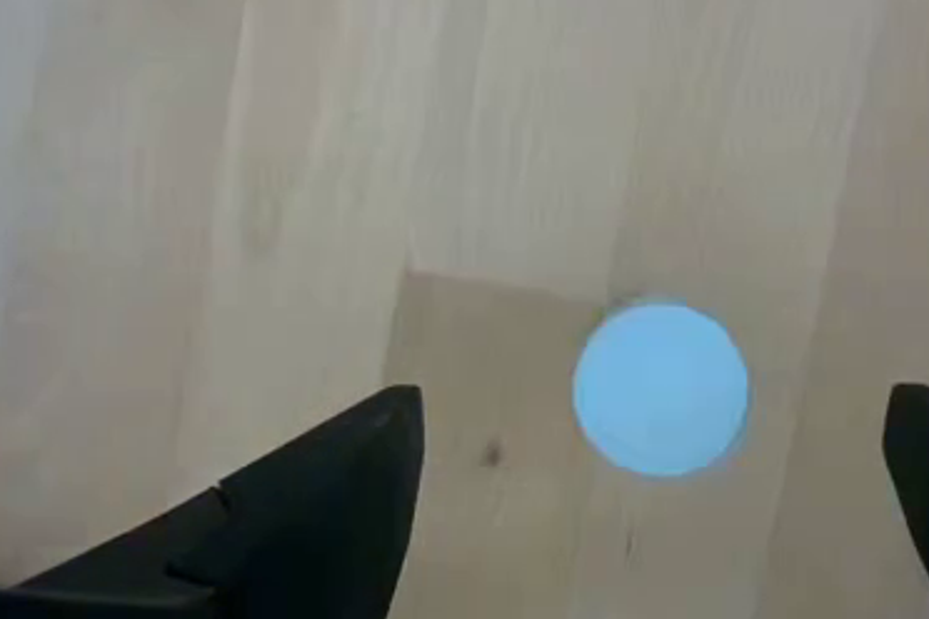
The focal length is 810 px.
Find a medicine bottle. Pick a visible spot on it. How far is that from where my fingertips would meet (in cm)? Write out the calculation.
Where the fingertips would meet: at (649, 426), depth: about 11.0 cm
Medicine bottle: at (660, 383), depth: about 12.1 cm
Ahead = object depth - fingertip depth = 12.1 - 11.0 = 1.1 cm
Right of the fingertips: about 0.3 cm
Down from the fingertips: about -0.4 cm
Distance = sqrt(ahead^2 + right^2 + down^2) = sqrt(1.1^2 + 0.3^2 + (-0.4)^2) = 1.2 cm
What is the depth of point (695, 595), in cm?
18.5
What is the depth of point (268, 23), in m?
0.183
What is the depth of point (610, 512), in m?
0.185
